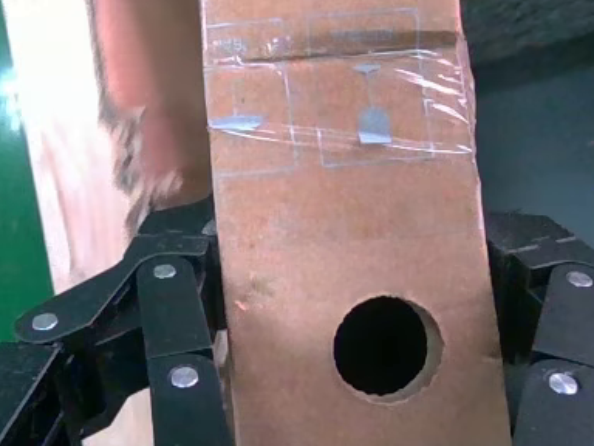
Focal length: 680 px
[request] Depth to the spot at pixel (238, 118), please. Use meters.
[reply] approximately 0.134 meters
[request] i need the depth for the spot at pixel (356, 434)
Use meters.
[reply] approximately 0.134 meters
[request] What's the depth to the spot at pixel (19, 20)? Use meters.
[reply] approximately 0.478 meters
